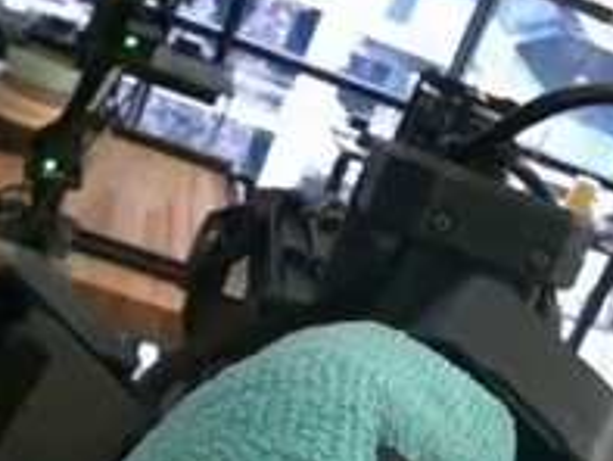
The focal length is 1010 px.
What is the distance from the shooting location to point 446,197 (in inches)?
9.91

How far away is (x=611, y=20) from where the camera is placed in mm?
4616

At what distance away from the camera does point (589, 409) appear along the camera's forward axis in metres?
0.20

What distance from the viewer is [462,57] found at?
4563 millimetres

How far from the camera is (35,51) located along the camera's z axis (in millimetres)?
2011

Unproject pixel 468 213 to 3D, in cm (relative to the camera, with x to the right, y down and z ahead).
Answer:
(3.9, -0.4, 25.2)

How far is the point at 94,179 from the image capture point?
6.901 ft

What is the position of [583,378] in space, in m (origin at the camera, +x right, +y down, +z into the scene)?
(0.056, 0.030, 0.207)

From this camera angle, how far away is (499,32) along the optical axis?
15.033 feet

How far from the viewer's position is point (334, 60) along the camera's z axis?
4.53 m

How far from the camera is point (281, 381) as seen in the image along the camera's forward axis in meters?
0.10
